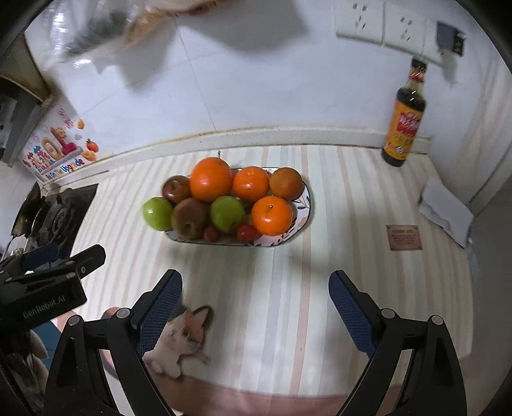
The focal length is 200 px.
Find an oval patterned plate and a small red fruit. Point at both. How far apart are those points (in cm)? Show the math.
Oval patterned plate: pixel (301, 205), depth ≈ 32.1 cm
Small red fruit: pixel (246, 233), depth ≈ 29.0 cm
Difference in the image plane ≈ 9.9 cm
Depth difference = 32.1 - 29.0 = 3.1 cm
Distance = √(difference in the image plane² + depth difference²) = √(9.9² + 3.1²) = 10.4 cm
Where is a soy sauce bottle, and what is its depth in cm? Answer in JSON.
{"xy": [408, 126], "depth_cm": 25.8}
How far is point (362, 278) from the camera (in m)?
0.260
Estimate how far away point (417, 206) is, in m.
0.295
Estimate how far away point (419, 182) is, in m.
0.320
